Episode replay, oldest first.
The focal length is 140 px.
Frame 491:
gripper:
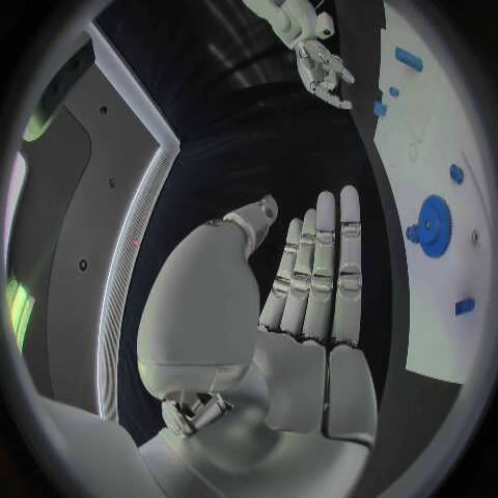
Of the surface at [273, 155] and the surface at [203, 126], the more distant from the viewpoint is the surface at [203, 126].
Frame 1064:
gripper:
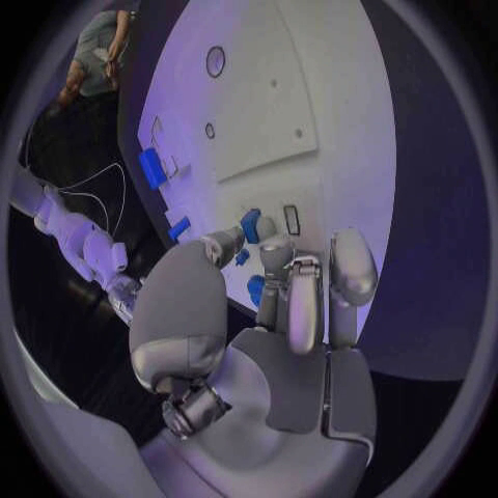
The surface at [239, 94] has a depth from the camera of 0.080 m.
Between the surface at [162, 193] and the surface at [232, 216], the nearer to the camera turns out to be the surface at [232, 216].
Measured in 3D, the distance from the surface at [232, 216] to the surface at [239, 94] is 0.103 m.
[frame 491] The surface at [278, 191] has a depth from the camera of 0.654 m.
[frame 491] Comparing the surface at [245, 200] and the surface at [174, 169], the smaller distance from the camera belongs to the surface at [245, 200].
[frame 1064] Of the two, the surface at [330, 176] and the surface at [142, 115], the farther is the surface at [142, 115].
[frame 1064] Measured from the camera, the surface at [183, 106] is 0.112 m away.
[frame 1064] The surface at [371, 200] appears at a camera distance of 0.072 m.
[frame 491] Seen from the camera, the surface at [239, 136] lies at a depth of 0.953 m.
